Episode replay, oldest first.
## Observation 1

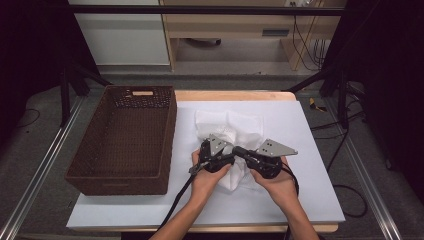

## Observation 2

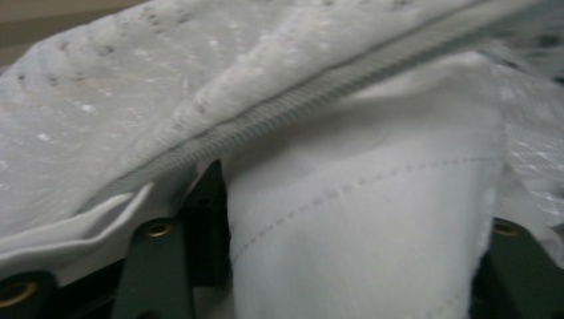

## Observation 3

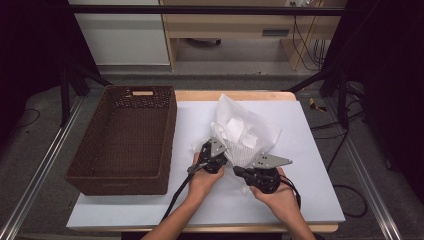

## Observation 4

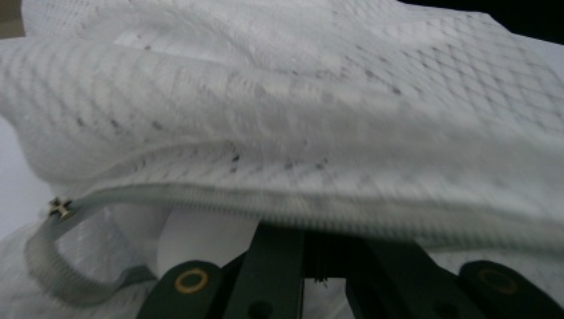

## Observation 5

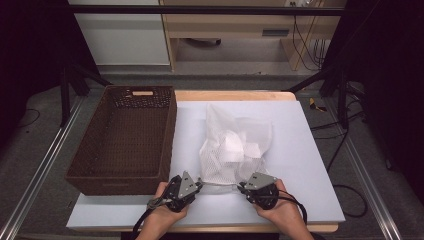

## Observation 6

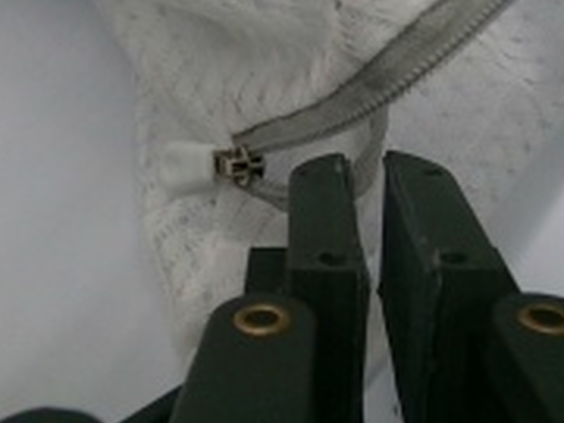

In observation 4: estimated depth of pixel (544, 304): 5 cm
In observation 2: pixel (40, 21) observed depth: 101 cm
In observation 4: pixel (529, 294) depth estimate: 5 cm
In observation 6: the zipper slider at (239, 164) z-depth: 12 cm
